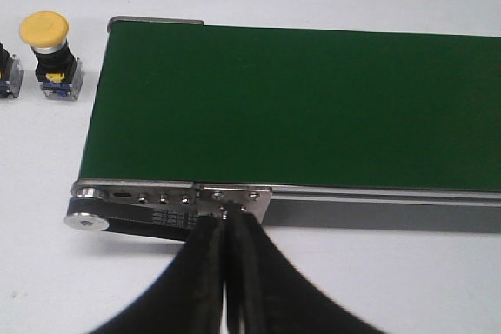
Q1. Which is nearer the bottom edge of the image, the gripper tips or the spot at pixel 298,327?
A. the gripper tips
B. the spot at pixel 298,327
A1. B.

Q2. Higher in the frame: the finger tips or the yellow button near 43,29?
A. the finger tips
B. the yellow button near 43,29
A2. B.

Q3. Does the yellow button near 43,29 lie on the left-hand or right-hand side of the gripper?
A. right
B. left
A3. B.

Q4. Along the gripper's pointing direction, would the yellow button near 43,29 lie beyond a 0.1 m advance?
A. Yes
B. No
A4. A.

